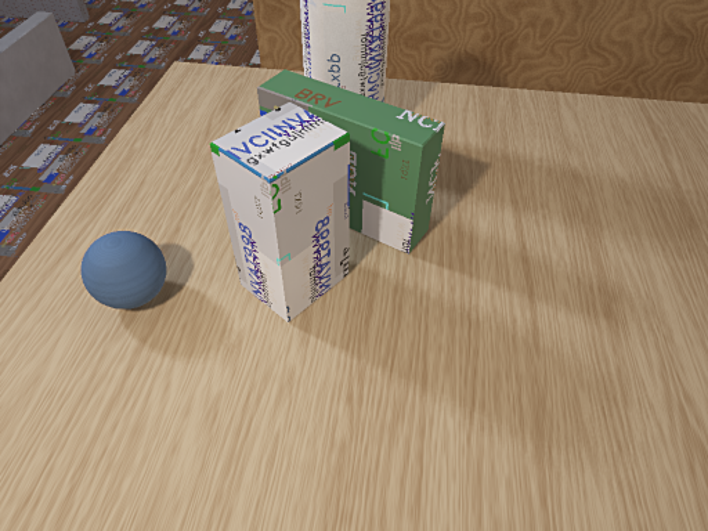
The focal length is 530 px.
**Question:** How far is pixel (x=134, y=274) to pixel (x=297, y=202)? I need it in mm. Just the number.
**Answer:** 91

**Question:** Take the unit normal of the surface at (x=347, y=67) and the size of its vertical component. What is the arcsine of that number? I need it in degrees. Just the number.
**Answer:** 0

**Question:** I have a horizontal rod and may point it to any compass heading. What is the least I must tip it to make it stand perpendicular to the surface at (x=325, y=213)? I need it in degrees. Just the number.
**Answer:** 0

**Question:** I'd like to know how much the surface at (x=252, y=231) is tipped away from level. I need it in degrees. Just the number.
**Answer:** 90

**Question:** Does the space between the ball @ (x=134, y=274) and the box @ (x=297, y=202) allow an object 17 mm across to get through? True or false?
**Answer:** true

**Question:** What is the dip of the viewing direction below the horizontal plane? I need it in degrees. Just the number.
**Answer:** 47

